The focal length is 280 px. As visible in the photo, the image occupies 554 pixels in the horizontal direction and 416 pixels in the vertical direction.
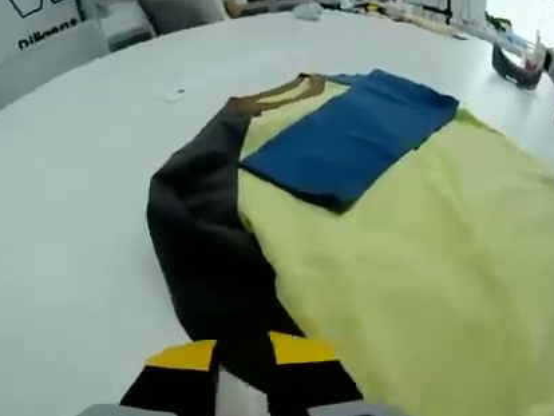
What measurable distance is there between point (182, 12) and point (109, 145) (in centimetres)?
127.1

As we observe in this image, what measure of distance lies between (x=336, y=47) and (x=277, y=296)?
1.843ft

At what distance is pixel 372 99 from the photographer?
0.316m

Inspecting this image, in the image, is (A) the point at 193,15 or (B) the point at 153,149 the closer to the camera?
(B) the point at 153,149

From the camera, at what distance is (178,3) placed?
107.3 cm

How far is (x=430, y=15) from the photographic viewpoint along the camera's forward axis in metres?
1.531

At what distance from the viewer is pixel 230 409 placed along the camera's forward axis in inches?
4.24

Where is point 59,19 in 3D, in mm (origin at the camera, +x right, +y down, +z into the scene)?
(-1657, -1558, 1381)

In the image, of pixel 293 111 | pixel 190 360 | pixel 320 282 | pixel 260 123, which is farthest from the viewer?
pixel 293 111

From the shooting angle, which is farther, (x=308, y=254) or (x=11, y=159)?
(x=11, y=159)

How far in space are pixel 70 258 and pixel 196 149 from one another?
0.419 ft

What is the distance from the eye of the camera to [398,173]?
22.0 centimetres

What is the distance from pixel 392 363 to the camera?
11.9 centimetres

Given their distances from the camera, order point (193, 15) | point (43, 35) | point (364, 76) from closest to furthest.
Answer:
point (364, 76) < point (193, 15) < point (43, 35)

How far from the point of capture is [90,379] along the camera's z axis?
109 mm

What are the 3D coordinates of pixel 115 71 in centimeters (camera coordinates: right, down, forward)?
(-34.4, -30.7, 50.0)

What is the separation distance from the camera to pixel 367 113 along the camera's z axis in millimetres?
289

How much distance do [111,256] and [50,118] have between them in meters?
0.386

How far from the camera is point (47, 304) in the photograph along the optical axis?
0.450 feet

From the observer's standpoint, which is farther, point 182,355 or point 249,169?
point 249,169

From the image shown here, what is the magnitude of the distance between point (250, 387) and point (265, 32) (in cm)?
76.4

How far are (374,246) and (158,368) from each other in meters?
0.139

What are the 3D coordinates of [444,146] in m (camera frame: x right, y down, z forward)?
(0.178, -0.063, 0.255)
